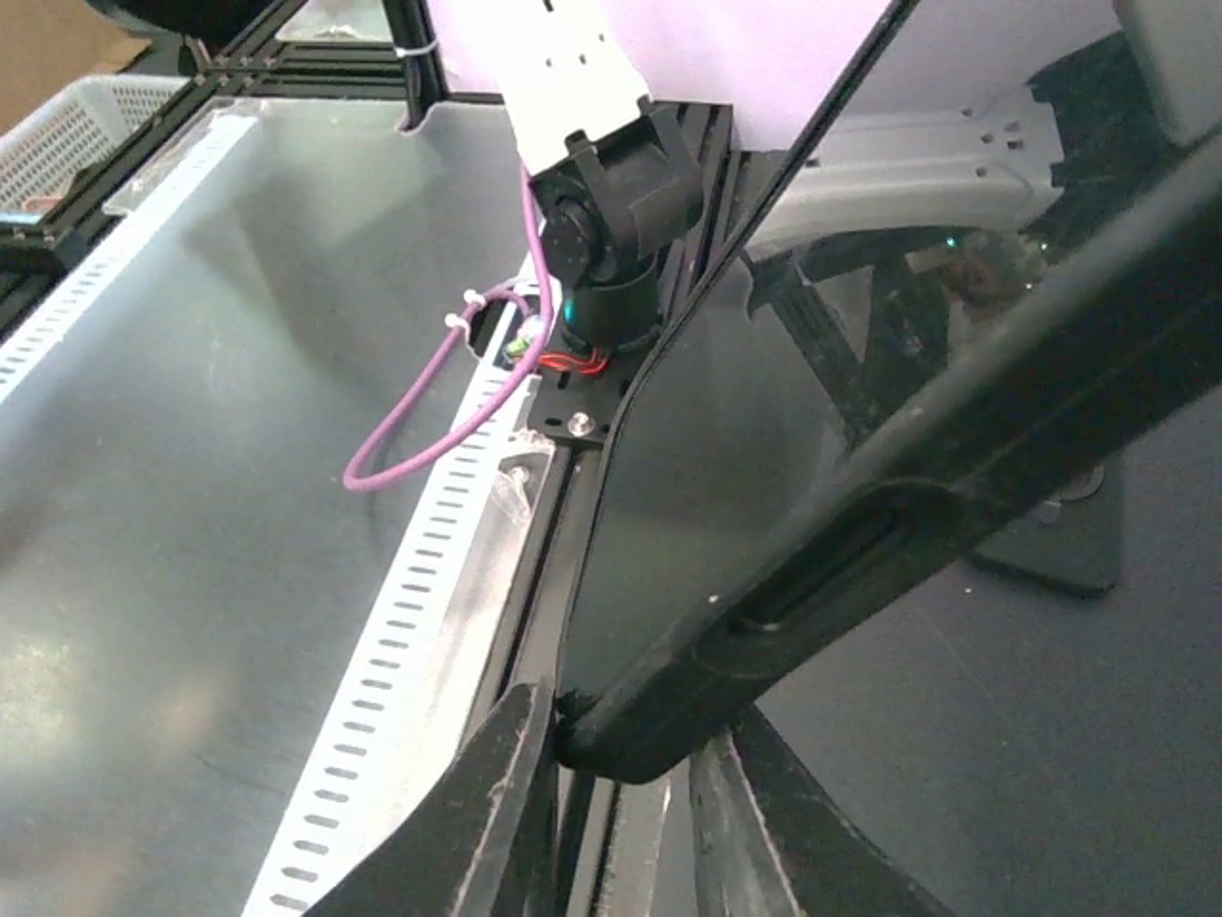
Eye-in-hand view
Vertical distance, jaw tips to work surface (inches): 10.4
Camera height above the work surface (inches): 14.2
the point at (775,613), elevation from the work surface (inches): 11.8
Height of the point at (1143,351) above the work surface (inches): 12.9
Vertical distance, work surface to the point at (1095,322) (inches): 12.9
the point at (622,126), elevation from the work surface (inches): 6.2
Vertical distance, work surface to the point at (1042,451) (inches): 12.5
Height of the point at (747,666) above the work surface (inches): 11.6
